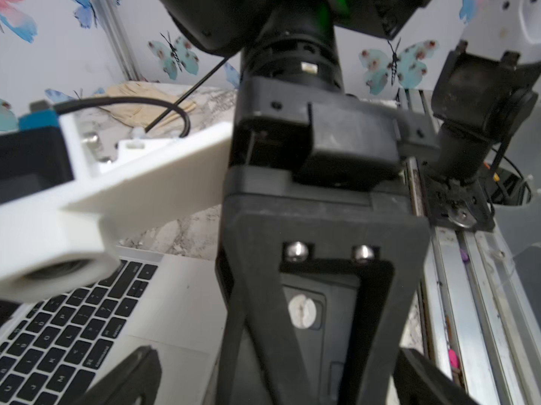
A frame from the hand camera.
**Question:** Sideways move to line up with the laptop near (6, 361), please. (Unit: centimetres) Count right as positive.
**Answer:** -23.2

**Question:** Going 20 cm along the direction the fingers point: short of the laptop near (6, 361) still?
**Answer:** nope

